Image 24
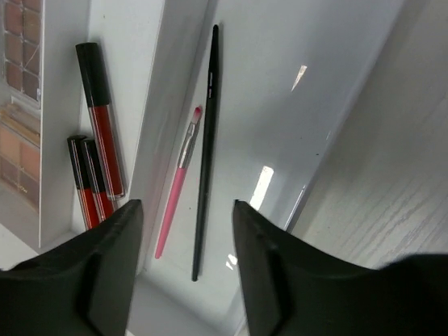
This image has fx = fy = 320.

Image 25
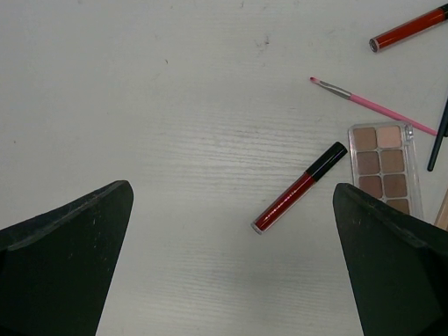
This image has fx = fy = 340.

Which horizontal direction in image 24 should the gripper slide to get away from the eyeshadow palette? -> right
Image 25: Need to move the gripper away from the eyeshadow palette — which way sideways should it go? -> left
